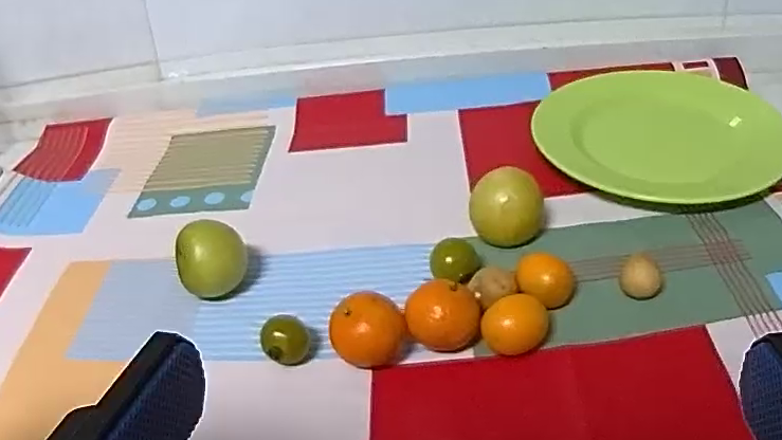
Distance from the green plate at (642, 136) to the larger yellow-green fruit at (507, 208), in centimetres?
Best guess: 18.3 cm.
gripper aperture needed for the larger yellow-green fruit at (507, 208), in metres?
0.047 m or so.
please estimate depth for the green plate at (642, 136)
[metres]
About 0.536 m from the camera.
